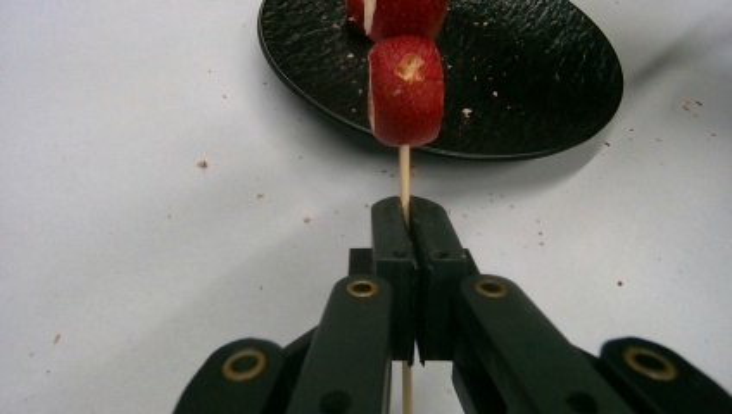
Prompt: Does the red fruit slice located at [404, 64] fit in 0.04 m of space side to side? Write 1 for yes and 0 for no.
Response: 1

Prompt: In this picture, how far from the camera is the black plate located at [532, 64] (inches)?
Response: about 8.9 in

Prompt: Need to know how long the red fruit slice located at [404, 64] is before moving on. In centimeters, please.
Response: about 2.6 cm

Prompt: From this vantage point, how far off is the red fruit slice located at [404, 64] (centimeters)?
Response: about 8.8 cm

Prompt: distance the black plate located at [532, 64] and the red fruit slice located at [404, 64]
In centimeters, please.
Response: about 17.2 cm

